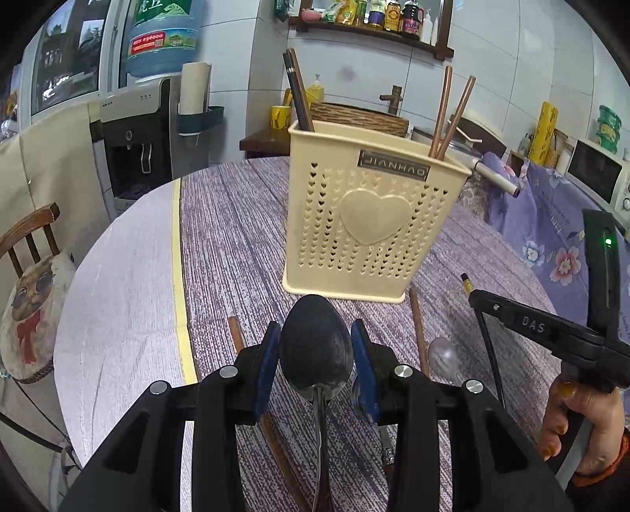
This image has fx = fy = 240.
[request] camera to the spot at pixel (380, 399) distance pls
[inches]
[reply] 2.7 inches
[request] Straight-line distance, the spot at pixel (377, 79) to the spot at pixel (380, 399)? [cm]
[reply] 123.3 centimetres
